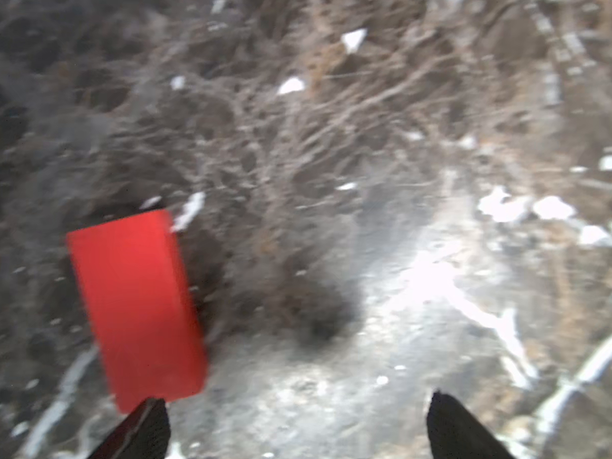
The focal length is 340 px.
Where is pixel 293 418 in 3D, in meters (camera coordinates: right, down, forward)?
(-0.005, 0.069, 0.136)

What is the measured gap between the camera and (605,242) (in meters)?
0.14

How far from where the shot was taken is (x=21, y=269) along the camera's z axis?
0.393ft

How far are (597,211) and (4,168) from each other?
22.5 cm

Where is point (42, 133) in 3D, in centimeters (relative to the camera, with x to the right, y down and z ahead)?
(-9.4, -3.2, 11.6)

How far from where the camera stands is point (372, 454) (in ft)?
0.46

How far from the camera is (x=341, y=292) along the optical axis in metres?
0.13

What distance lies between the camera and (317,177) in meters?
0.13

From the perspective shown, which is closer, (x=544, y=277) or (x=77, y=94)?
(x=77, y=94)

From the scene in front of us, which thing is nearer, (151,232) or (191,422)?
(151,232)

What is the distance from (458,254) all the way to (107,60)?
0.482 ft

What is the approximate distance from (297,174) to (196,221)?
0.04 metres

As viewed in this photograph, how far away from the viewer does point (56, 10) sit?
0.369 feet

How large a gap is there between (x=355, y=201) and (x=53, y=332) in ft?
0.40

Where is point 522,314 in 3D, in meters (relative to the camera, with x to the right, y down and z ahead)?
(0.086, 0.032, 0.142)

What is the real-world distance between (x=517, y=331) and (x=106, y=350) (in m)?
0.15

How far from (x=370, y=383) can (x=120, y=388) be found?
91 millimetres

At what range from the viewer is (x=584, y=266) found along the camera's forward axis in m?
0.14

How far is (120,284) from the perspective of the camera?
0.11 meters

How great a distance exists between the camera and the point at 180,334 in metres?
0.11

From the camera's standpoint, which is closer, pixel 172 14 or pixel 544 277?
pixel 172 14
